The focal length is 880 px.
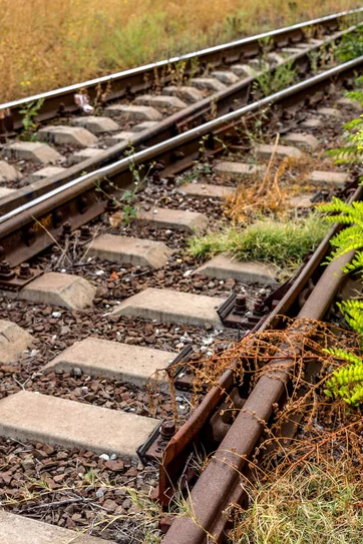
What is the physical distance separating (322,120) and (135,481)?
6.63 metres

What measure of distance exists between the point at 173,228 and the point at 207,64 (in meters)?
5.67

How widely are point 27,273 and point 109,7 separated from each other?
7.77 m

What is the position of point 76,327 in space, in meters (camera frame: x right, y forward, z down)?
(-0.57, 4.79, 0.30)

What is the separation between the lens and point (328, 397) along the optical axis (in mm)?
3841

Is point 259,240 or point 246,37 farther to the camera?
point 246,37

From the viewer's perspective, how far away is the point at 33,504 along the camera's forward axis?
331 centimetres

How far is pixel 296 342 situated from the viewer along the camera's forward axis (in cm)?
390

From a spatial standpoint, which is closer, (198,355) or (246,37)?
(198,355)

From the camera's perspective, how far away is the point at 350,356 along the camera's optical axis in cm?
384

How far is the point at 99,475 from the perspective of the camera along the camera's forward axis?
3.47 m

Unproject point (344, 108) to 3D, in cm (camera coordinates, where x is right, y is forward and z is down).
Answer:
(184, 992, -184)

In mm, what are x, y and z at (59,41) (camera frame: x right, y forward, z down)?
(-1447, 10451, -2739)

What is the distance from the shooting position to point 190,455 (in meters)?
3.24

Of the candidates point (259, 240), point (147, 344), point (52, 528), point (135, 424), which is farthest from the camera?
point (259, 240)

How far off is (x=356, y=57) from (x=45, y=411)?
9390 mm

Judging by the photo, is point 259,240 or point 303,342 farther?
point 259,240

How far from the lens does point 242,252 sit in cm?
557

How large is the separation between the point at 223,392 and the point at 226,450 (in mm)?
352

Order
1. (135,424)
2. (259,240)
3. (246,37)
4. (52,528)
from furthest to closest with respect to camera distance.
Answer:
(246,37), (259,240), (135,424), (52,528)

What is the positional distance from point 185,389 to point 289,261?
5.30 feet

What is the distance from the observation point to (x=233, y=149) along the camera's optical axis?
803 cm

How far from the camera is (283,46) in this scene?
42.3 ft
